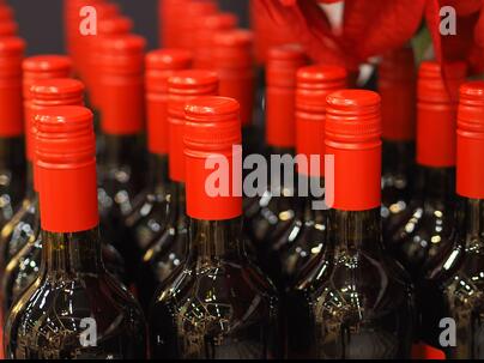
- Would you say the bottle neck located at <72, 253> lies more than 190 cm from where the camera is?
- nope
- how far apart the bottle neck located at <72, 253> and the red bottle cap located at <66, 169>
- approximately 6.3 cm
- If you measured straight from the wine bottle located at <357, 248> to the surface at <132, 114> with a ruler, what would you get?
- approximately 23.3 cm
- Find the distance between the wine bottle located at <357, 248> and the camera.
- approximately 88.2 cm
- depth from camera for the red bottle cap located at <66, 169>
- approximately 81.8 cm
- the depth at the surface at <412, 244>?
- approximately 96.5 cm
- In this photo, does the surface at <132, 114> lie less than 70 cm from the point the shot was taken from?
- nope
